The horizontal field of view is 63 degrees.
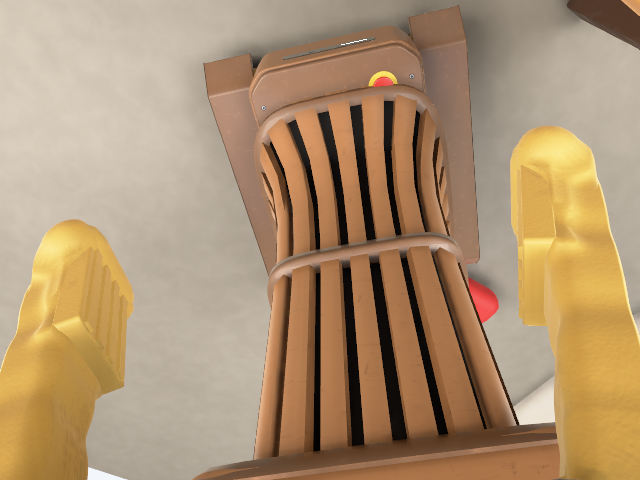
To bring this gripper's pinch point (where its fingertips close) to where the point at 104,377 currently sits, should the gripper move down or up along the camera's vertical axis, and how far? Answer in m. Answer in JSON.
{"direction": "down", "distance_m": 0.034}

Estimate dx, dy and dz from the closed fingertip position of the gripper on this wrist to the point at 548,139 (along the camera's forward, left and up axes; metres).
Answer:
(-0.024, -0.052, 0.017)

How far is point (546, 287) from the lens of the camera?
0.096m

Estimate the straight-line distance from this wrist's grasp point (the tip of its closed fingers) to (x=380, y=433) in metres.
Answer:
0.350

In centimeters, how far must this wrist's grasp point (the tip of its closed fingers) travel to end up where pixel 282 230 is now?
63.0

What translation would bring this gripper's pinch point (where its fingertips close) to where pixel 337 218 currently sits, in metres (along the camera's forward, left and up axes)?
(0.607, -0.028, 0.026)

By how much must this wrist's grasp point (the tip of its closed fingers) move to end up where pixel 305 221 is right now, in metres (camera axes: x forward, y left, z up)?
(0.609, 0.017, 0.021)

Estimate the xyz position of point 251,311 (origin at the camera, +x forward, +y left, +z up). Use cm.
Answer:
(140.3, 18.3, -19.1)

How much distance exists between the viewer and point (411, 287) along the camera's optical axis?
619mm

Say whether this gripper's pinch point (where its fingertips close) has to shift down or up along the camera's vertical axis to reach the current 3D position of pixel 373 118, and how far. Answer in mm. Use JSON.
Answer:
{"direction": "up", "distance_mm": 191}

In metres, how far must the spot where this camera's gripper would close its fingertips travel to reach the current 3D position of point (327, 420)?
0.364

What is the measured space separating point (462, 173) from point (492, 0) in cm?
32.1

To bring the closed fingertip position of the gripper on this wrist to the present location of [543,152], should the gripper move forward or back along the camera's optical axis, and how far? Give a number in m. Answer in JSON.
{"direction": "back", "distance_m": 0.024}

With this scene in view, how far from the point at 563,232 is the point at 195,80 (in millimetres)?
1055

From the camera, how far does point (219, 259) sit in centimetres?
130.6

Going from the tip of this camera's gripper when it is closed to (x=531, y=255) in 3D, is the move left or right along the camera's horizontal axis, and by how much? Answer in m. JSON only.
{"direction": "right", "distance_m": 0.042}

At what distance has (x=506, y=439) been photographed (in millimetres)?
393

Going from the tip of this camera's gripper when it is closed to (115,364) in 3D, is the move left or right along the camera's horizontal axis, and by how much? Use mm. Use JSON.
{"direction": "left", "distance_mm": 41}

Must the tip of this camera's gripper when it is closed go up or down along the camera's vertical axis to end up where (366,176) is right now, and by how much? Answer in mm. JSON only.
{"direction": "up", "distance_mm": 94}

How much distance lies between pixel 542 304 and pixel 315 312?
0.527 m
